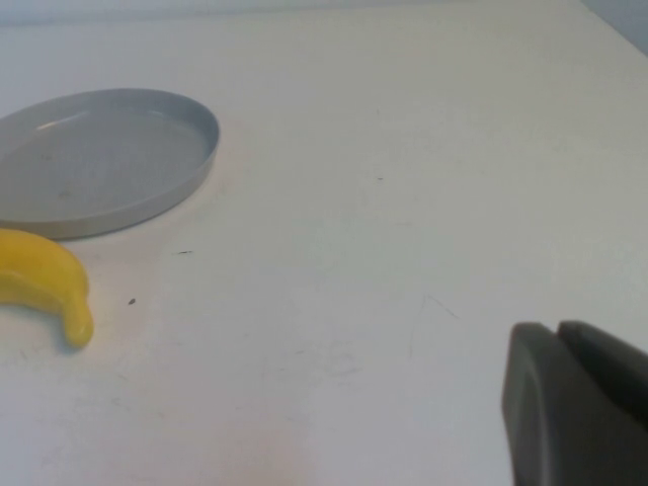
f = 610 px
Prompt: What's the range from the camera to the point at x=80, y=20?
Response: approximately 76.1 centimeters

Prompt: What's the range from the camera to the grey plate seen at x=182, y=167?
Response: approximately 45.9 centimeters

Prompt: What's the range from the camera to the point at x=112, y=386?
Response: approximately 30.2 centimeters

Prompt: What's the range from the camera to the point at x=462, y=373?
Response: approximately 30.2 centimeters

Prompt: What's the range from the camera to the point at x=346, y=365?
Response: approximately 30.8 centimeters

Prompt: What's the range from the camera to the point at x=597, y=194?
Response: approximately 42.2 centimeters

